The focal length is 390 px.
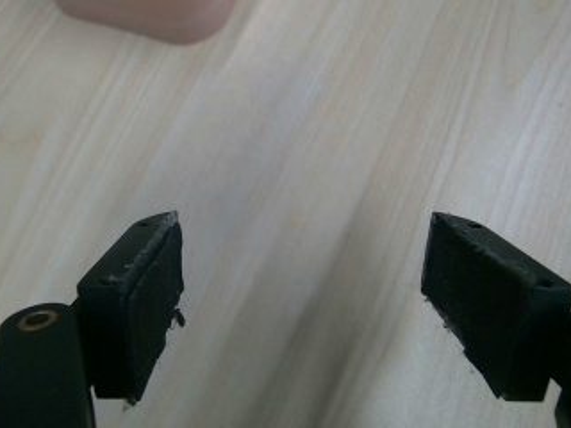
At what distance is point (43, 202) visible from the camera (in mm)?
152

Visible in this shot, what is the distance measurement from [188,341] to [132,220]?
0.051 meters

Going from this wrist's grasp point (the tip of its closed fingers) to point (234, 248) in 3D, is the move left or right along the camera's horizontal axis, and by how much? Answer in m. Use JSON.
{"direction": "left", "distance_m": 0.024}

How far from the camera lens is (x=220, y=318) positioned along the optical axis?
140 millimetres

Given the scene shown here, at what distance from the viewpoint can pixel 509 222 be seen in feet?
0.478

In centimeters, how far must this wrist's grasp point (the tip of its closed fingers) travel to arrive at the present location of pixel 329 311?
4.0

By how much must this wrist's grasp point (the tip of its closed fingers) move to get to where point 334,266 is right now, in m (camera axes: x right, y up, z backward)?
(0.013, -0.012, -0.030)

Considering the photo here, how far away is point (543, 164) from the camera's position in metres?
0.150

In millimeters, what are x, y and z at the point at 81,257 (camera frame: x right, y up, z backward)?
(-79, -17, -147)

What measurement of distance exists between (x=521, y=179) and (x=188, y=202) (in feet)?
0.419

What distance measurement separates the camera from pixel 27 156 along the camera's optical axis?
157 millimetres

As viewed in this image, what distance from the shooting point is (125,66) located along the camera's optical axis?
16.5 centimetres

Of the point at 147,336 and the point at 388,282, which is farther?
the point at 388,282

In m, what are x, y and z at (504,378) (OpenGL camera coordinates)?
(0.041, -0.031, -0.074)

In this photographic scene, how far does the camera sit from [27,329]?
0.203 ft

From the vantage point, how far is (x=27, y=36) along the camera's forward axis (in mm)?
170

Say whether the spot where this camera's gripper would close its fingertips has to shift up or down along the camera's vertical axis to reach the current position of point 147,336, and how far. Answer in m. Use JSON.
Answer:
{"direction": "down", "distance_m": 0.017}

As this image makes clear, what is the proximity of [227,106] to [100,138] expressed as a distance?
5.4 centimetres

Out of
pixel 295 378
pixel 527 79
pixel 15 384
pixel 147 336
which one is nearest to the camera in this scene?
pixel 15 384

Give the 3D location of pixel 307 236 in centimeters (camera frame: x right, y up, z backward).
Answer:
(0.8, -0.8, -14.7)

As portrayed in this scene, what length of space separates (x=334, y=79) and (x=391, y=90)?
0.077ft

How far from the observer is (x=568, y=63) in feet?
0.525

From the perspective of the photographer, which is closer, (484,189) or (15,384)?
(15,384)

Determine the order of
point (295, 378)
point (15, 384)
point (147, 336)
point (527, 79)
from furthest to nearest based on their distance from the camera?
point (527, 79) → point (295, 378) → point (147, 336) → point (15, 384)

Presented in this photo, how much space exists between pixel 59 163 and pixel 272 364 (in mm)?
117

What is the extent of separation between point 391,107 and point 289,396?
0.382 ft

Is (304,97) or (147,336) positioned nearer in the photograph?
(147,336)
